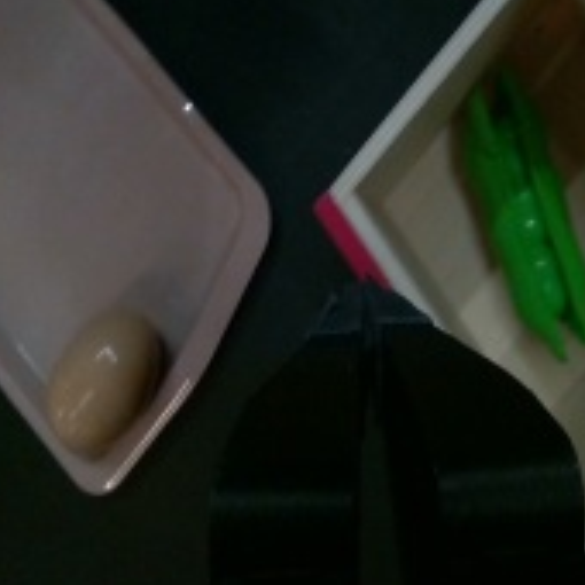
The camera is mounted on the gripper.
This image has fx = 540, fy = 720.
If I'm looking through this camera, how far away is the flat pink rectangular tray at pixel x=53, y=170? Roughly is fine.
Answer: 32 cm.
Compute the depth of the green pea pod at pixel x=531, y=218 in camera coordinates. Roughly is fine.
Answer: 22 cm.
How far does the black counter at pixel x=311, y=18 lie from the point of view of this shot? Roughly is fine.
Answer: 28 cm.
